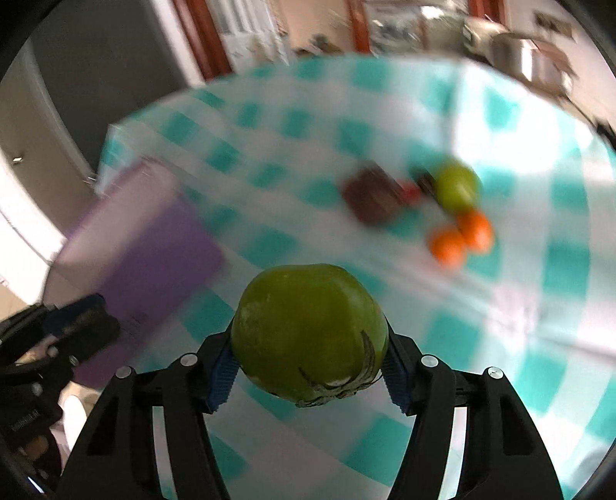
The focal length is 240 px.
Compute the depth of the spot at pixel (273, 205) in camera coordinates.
31.4 cm
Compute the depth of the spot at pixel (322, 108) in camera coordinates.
31.4 cm
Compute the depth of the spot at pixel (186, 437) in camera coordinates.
4.1 cm
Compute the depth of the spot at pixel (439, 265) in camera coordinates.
20.9 cm
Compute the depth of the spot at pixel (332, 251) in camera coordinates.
24.8 cm
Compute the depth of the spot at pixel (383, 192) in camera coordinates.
21.5 cm
